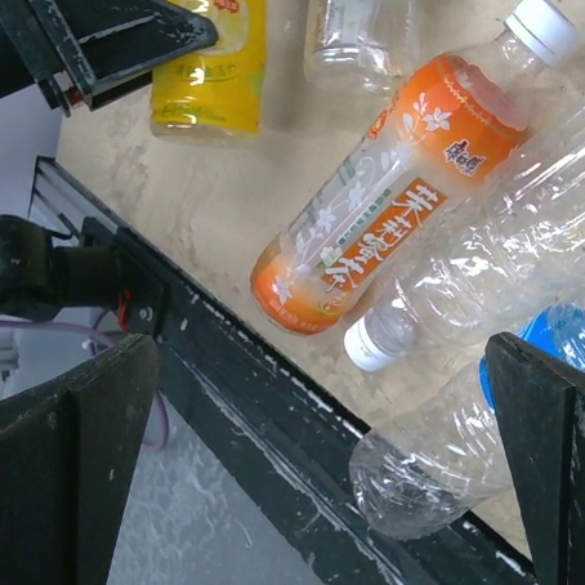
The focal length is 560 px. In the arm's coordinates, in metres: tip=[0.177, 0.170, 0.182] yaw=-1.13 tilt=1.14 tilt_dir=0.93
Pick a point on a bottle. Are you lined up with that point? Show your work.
Bottle: pixel (450, 128)
Going straight down, the gripper lands at: (536, 326)
Offset right in the picture ≈ -0.030 m
Offset up in the picture ≈ 0.088 m
Picture right, in the arm's axes = (cos(yaw), sin(yaw)) = (cos(-1.13), sin(-1.13)) = (0.427, -0.904)
Picture up, in the arm's axes = (-sin(yaw), cos(yaw)) = (0.904, 0.427)
Move = offset right × picture right + offset up × picture up = -0.030 × (0.427, -0.904) + 0.088 × (0.904, 0.427) = (0.067, 0.065) m
Goal = tip + move = (0.177, 0.170) + (0.067, 0.065) = (0.244, 0.235) m
Distance to move = √(0.067² + 0.065²) = 0.093 m
Lined up (within 0.02 m)? 0.093 ≥ 0.02, so no
